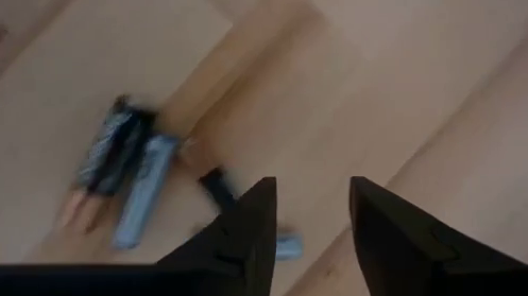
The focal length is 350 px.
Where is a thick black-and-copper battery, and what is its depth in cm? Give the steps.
Pixel: (125, 128)
Edge pixels: (86, 158), (125, 178)
Span in pixels = √((125 - 86)² + (178 - 158)²) = 44 px
Actual span ≈ 1.4 cm
Depth = focal length · actual span / span in pixels = 350 · 1.4 / 44 = 11.1 cm
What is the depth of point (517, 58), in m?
0.150
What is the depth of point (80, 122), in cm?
11.4
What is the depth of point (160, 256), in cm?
13.1
